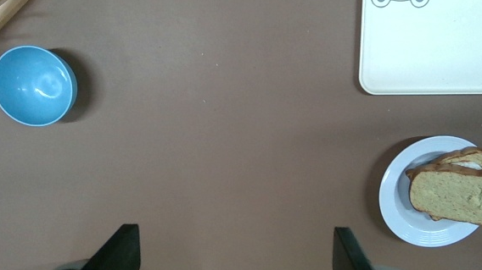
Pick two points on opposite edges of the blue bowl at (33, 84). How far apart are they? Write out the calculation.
Physical size ≈ 13.4 cm
Edges: (11, 118), (54, 54)
Size in pixels = √((54 − 11)² + (118 − 54)²) = 77 px
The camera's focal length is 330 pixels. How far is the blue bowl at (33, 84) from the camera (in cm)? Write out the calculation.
Depth = focal length × physical size ÷ size in pixels = 330 × 13.4 ÷ 77 = 57.4 cm
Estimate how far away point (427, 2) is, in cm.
57.9
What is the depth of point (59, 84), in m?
0.583
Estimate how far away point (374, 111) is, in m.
0.614
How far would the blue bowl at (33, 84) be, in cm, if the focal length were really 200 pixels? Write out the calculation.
Depth = focal length × physical size ÷ size in pixels = 200 × 13.4 ÷ 77 = 34.8 cm
